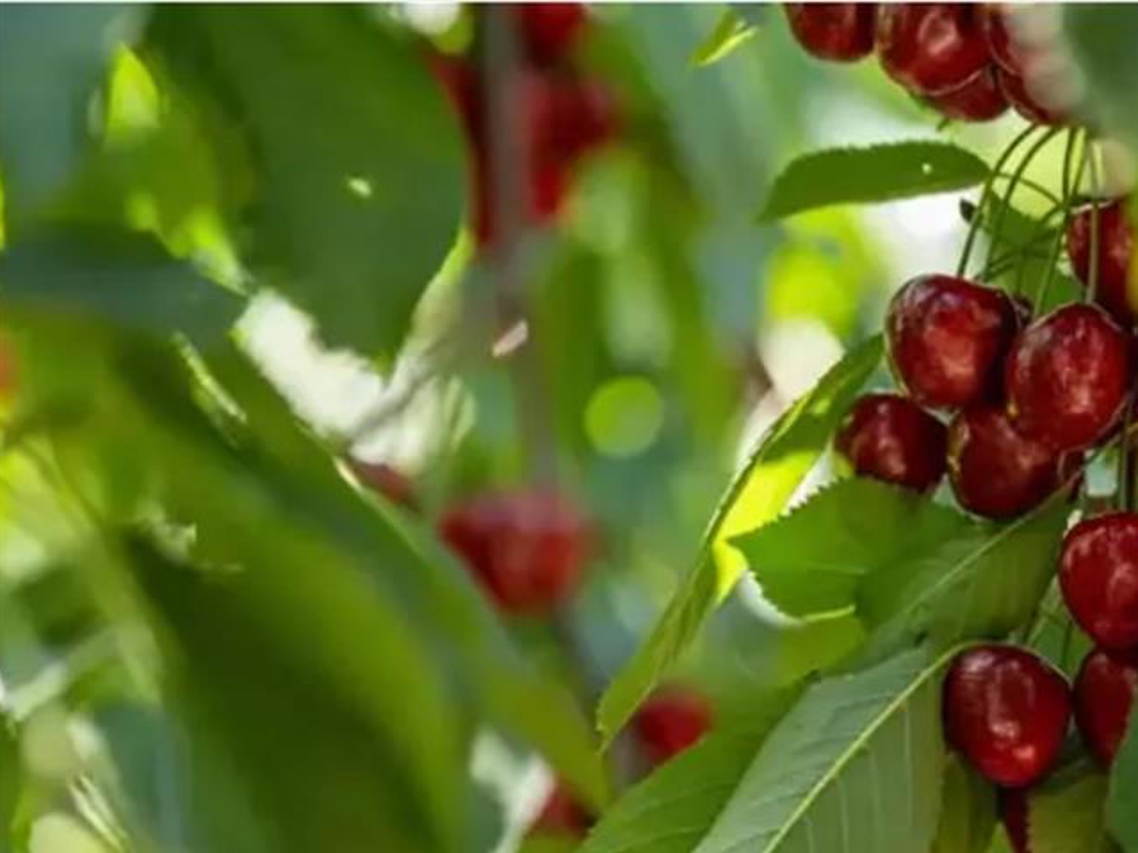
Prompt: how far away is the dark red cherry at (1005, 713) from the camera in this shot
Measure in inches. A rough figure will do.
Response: 30 inches

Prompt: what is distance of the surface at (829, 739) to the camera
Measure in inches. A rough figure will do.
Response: 30 inches

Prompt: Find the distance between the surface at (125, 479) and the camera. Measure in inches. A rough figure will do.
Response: 35 inches

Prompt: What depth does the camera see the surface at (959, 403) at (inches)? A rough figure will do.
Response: 31 inches

